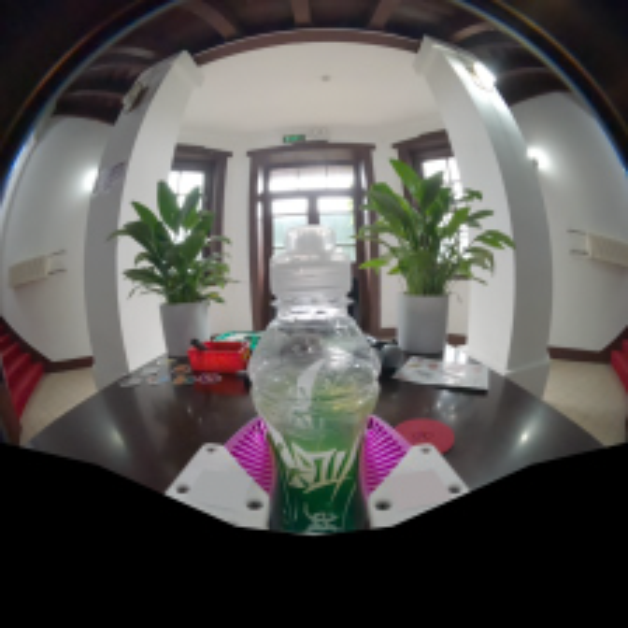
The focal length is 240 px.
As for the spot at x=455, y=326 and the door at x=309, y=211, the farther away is the door at x=309, y=211.
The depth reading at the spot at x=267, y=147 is 2.98 metres.
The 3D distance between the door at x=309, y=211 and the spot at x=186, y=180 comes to 1.94 metres.
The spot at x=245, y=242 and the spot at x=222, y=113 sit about 1.96 metres from each other.
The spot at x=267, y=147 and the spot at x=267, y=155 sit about 0.16 metres from each other.
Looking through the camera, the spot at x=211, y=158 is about 2.76 metres away.
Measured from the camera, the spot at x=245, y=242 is 3.27 metres away.
